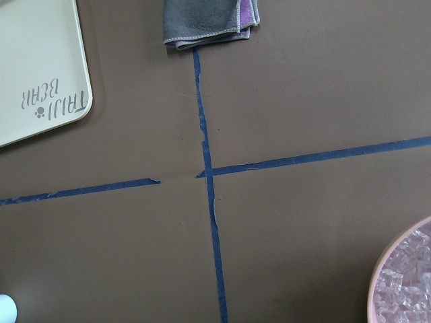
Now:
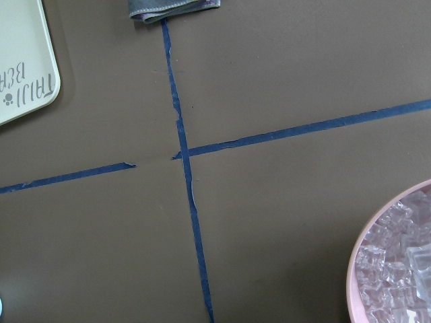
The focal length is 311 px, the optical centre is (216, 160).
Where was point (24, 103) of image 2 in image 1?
[55, 117]
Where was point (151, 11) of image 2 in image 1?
[185, 39]
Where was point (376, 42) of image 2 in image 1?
[394, 79]
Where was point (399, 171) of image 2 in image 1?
[415, 200]
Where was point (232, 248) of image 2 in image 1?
[251, 266]
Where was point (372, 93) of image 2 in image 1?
[390, 126]
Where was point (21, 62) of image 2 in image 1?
[56, 78]
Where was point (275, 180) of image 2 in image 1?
[295, 203]
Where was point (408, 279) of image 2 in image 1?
[424, 304]
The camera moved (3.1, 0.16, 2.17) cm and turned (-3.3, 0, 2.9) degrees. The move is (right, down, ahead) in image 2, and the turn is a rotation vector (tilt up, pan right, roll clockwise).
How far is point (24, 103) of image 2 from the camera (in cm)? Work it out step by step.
In image 1: (55, 117)
Lens distortion: small
With the camera's turn undone = (55, 117) rotated by (3.3, 0, -2.9) degrees = (51, 107)
Shift in x = 51 − 24 = 27 px
Pixels from centre = 51 − 216 = -165 px
Depth = (focal length × move right − pixels from centre × move ahead) / shift = (311 × 3.1 − (-165) × 2.17) / 27 = (964.1 − (-358.05)) / 27 = 1322.15 / 27 = 49.0 cm
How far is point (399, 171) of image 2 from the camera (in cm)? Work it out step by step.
In image 1: (415, 200)
Lens distortion: small
With the camera's turn undone = (415, 200) rotated by (3.3, 0, -2.9) degrees = (415, 172)
Shift in x = 415 − 399 = 16 px
Pixels from centre = 415 − 216 = 199 px
Depth = (focal length × move right − pixels from centre × move ahead) / shift = (311 × 3.1 − 199 × 2.17) / 16 = (964.1 − 431.83) / 16 = 532.27 / 16 = 33.3 cm
